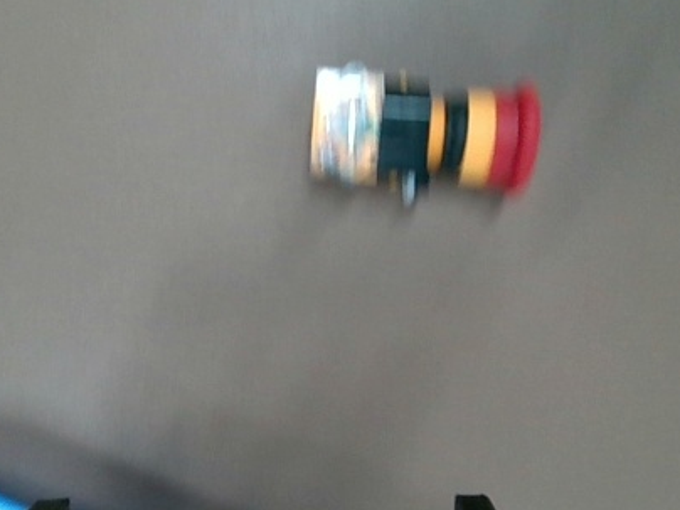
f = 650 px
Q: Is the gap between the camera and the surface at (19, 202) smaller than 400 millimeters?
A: Yes.
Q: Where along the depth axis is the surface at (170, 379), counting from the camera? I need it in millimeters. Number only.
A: 260
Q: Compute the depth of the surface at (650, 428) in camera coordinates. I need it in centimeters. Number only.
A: 27.3
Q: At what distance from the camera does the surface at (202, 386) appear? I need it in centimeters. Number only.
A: 26.1
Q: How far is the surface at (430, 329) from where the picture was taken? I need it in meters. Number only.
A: 0.263
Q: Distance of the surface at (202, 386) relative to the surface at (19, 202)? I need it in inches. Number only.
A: 4.0
